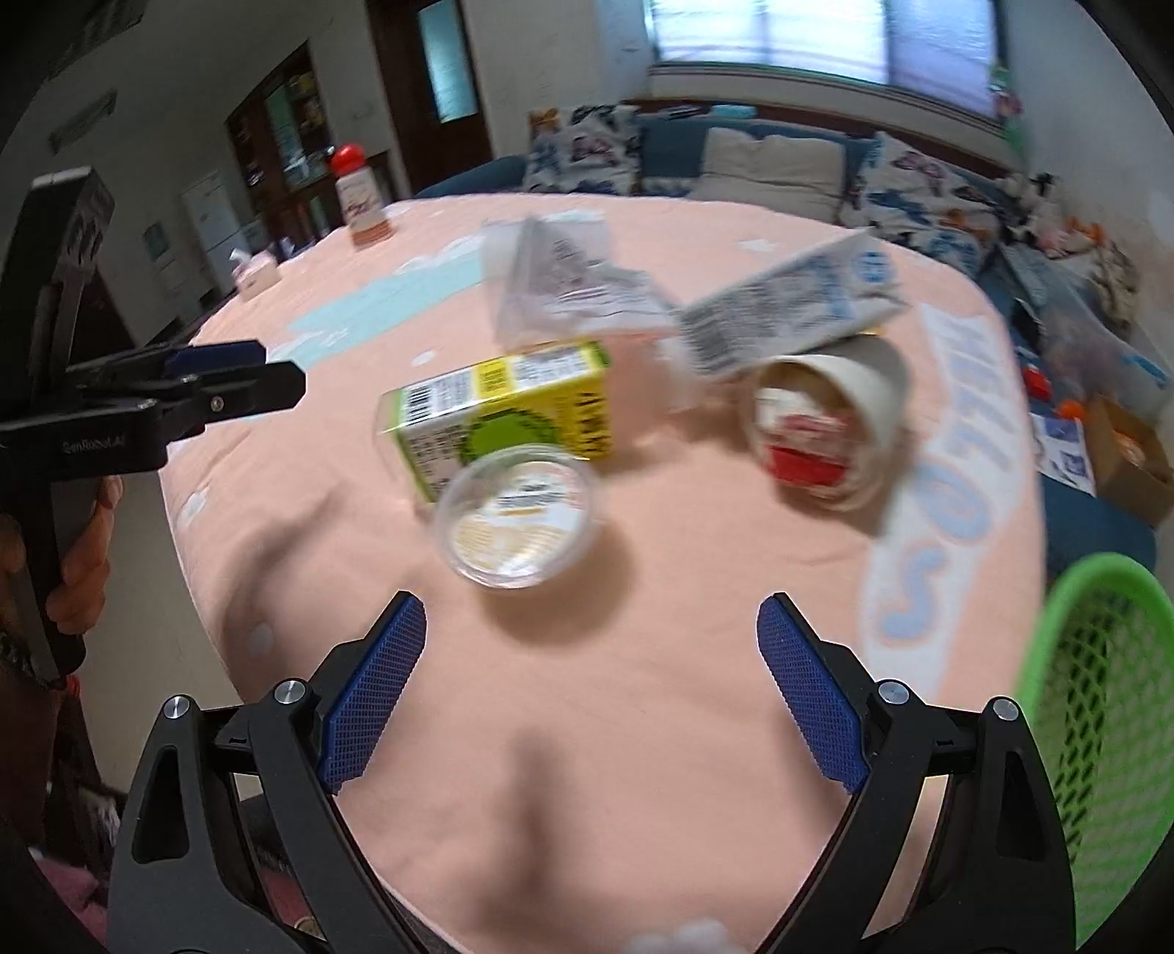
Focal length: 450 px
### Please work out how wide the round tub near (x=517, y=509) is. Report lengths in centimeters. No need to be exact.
about 6 centimeters

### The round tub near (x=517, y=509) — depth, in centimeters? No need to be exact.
about 18 centimeters

